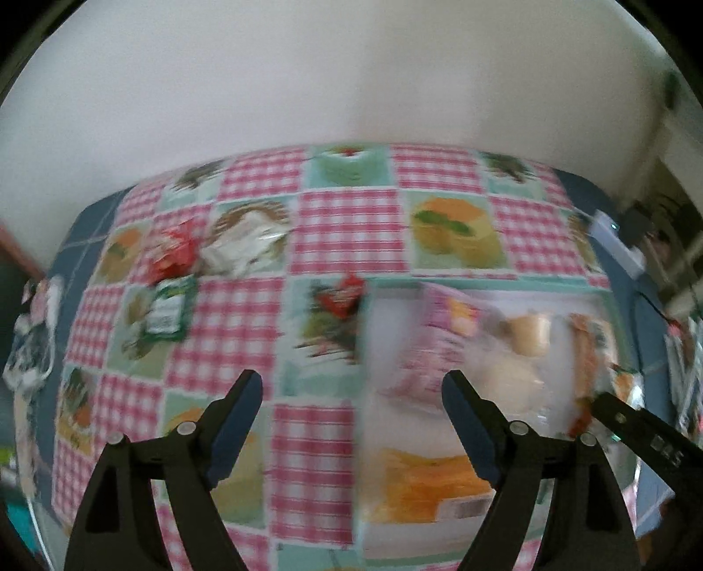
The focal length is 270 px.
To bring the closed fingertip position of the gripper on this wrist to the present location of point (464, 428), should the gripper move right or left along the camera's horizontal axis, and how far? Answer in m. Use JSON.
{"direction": "right", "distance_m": 0.041}

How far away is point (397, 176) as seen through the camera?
0.32 metres

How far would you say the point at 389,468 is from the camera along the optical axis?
0.501 ft

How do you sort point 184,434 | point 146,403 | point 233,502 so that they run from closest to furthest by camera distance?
point 184,434 < point 233,502 < point 146,403

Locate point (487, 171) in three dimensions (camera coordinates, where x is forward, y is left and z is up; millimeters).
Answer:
(322, -198, 188)

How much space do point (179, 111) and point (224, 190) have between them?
0.20 metres

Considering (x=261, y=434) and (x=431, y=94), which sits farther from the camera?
(x=431, y=94)

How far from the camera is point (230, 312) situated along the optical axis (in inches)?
9.87

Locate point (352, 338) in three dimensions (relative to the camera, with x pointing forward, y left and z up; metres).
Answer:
(0.232, -0.002, -0.032)

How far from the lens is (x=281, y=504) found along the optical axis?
0.17 metres

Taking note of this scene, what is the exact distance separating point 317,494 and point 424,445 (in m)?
0.09

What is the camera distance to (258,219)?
292 mm

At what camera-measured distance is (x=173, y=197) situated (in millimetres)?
333

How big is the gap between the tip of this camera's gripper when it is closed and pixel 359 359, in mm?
94

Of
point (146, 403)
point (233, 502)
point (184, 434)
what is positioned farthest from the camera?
point (146, 403)

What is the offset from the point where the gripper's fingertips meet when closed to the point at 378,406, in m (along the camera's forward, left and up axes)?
(0.070, -0.023, -0.048)

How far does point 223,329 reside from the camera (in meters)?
0.24

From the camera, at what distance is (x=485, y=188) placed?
1.016ft

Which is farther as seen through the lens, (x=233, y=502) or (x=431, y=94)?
(x=431, y=94)

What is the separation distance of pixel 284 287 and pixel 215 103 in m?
0.34

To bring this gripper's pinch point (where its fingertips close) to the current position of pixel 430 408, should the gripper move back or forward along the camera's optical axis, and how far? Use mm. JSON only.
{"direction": "forward", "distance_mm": 48}

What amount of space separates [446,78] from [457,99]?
3.8 cm

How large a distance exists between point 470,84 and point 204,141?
0.44m

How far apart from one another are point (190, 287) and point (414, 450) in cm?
26.3

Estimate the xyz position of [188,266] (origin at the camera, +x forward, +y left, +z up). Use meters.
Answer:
(0.281, 0.195, 0.042)

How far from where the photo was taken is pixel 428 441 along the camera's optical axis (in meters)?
0.18

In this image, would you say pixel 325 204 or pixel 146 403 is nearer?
pixel 146 403
